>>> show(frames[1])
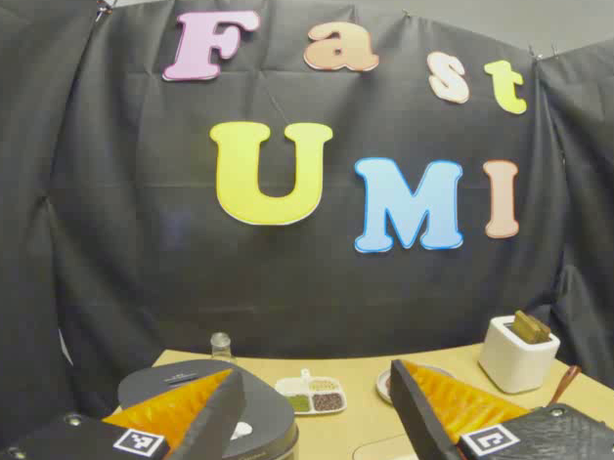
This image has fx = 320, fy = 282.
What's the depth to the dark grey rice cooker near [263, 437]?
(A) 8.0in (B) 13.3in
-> B
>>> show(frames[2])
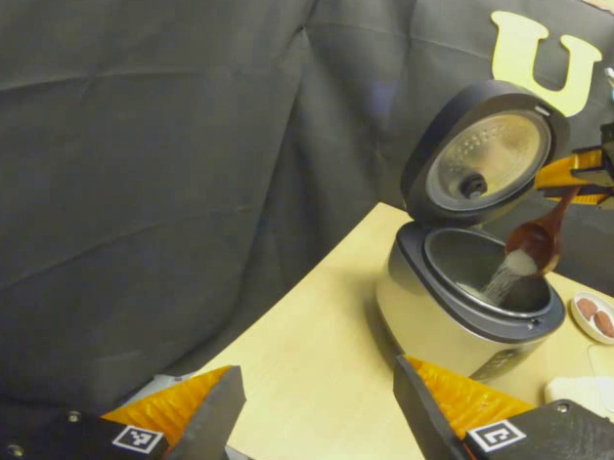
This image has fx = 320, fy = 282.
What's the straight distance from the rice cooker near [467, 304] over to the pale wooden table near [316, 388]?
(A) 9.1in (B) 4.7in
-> A
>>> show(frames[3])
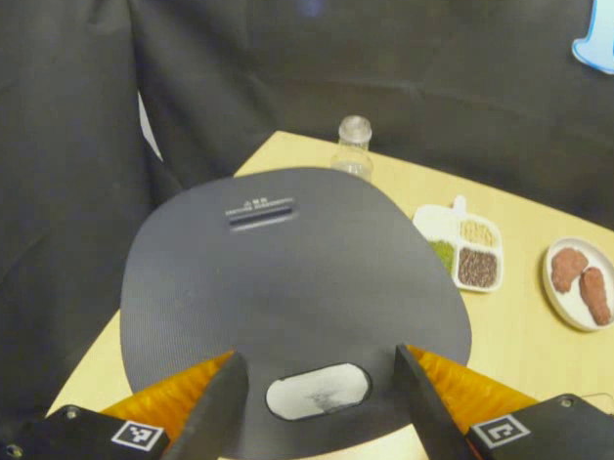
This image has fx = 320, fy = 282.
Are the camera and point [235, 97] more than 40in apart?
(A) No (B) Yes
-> A
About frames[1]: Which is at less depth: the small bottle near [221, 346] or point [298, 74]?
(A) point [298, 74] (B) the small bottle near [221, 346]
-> B
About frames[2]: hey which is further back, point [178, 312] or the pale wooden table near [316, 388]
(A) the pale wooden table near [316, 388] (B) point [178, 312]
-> B
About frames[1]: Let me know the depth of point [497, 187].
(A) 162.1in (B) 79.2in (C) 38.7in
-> C
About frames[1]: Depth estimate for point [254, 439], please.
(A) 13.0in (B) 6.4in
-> A
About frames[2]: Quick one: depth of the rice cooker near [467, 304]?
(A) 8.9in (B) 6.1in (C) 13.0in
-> C
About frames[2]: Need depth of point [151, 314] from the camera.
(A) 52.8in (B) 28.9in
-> B
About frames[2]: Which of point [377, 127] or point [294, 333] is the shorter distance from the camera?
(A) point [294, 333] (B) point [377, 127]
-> A
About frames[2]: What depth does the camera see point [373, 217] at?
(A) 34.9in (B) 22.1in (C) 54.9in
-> A
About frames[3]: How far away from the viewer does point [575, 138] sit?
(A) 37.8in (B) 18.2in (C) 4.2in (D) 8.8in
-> B
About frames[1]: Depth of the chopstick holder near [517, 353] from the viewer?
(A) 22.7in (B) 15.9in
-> A
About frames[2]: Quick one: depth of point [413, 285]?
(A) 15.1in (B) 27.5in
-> A
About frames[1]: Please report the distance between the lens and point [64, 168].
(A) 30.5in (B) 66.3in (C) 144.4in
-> A
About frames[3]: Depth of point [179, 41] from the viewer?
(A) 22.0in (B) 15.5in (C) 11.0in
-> A
